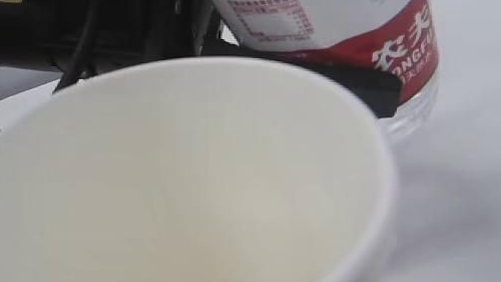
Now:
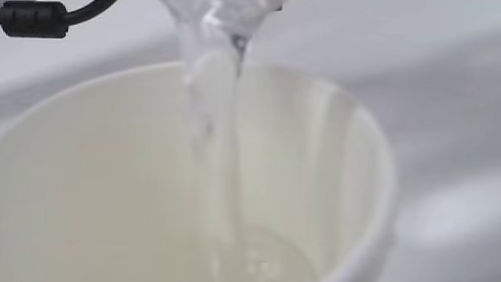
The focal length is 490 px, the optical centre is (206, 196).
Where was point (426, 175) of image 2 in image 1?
[404, 242]
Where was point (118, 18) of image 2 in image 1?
hidden
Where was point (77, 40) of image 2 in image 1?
hidden
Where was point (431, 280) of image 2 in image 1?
out of view
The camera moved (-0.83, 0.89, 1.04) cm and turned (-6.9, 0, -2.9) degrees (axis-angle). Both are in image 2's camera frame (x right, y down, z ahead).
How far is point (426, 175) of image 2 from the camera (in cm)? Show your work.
Same point in image 1: (404, 242)
Lens distortion: small
Without the rotation = (404, 242) rotated by (6.9, 0, 2.9) degrees = (402, 193)
Shift in x = 402 - 426 = -24 px
Pixels from centre = 402 - 206 = 196 px
Depth = (focal length * move right - pixels from centre * move ahead) / shift = (490 * (-0.83) - 196 * 1.04) / (-24) = (-406.7 - 203.84) / (-24) = -610.54 / (-24) = 25.4 cm
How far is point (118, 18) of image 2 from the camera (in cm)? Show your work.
Same point in image 1: hidden, so can't triangulate
Depth by eye ≈ 56.7 cm
